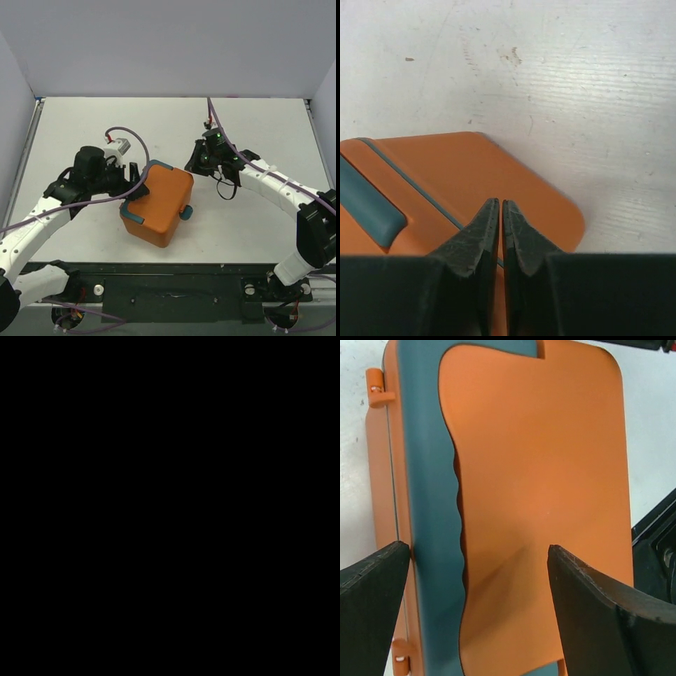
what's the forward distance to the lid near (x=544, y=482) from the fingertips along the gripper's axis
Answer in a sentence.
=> The lid near (x=544, y=482) is 0.042 m ahead.
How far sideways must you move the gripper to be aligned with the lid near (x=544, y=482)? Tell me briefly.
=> Roughly 0.036 m to the right for the lid near (x=544, y=482).
